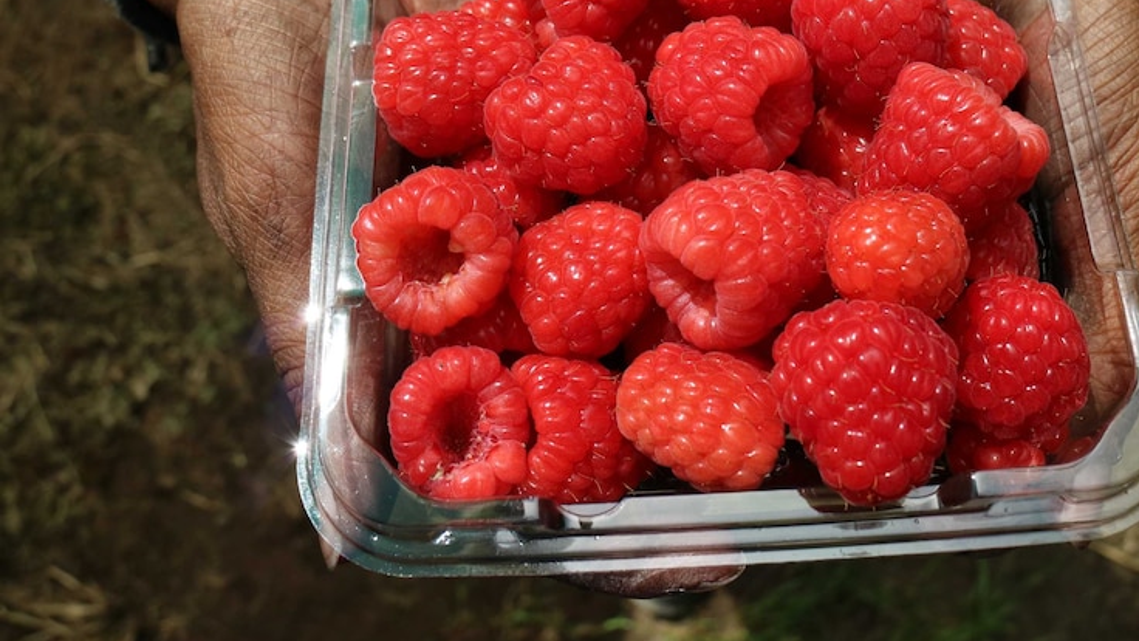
[request] What's the camera's distance to the red raspberry located at (867, 395)?
(1) 0.064 m (2) 0.349 m (3) 0.112 m (4) 0.198 m
[reply] (4)
[request] Edge to edge, how wide is the red raspberry located at (867, 395)?
(1) 0.106 m (2) 0.023 m (3) 0.050 m (4) 0.227 m
[reply] (2)
